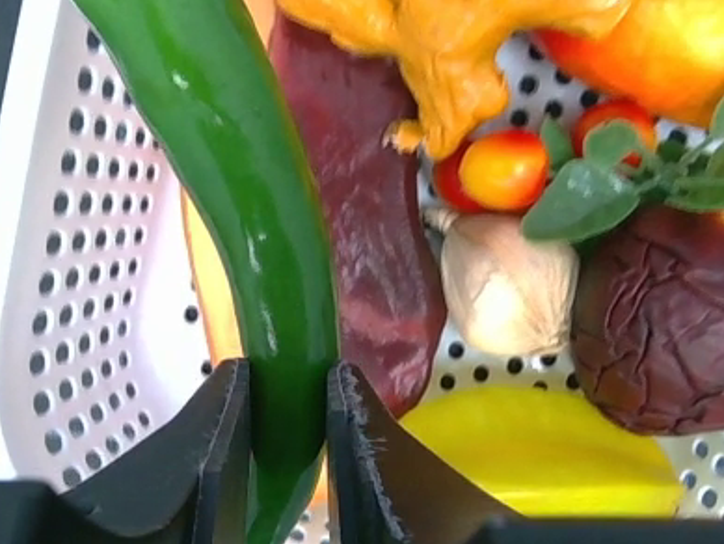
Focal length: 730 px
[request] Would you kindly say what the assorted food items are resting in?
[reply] They are resting in a white plastic basket with many small holes.
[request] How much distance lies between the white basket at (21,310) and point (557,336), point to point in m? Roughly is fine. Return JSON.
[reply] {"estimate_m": 0.16}
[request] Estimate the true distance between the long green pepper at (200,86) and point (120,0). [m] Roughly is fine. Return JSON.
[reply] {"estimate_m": 0.02}
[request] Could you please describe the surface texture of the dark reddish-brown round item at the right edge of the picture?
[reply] Wrinkled and creased
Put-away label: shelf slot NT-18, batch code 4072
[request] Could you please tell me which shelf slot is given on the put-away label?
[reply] Shelf slot NT-18
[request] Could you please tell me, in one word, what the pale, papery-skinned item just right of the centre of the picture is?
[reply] Onion
